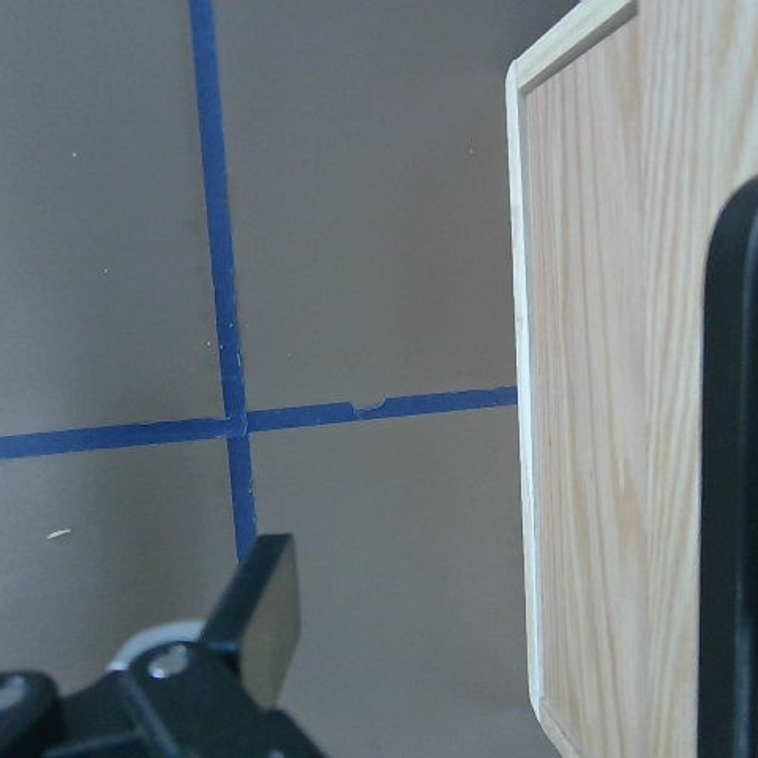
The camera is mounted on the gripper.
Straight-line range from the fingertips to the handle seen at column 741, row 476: 53 millimetres.
